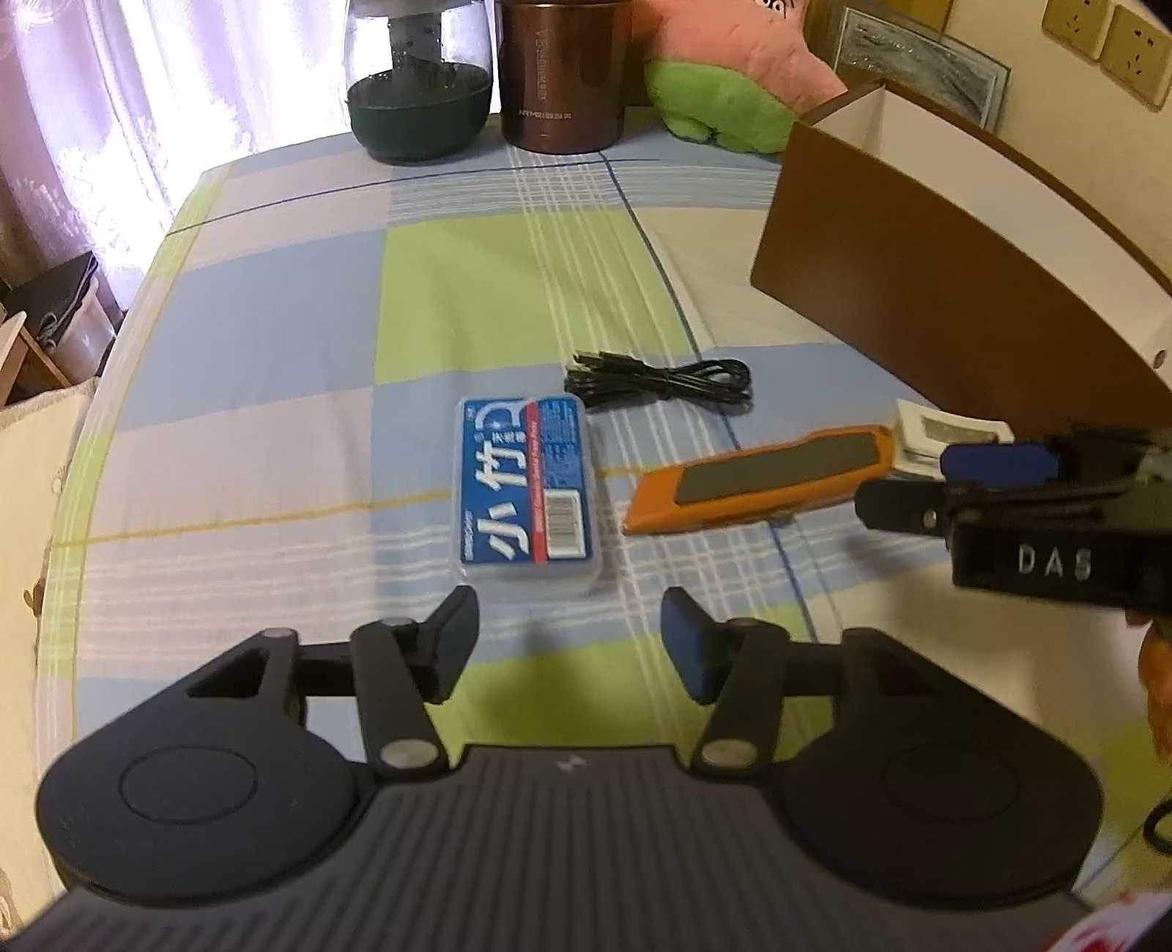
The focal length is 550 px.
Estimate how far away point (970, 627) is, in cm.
20.7
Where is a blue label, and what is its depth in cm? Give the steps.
Location: (528, 499)
Edge pixels: (457, 486), (590, 479)
Span in pixels = sqrt((590 - 457)**2 + (486 - 479)**2) = 133 px
Physical span ~ 5.1 cm
Depth = focal length * physical span / span in pixels = 550 * 5.1 / 133 = 21.1 cm
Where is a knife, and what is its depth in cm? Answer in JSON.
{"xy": [762, 477], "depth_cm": 23.0}
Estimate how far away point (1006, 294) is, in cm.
19.8
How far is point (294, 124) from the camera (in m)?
1.044
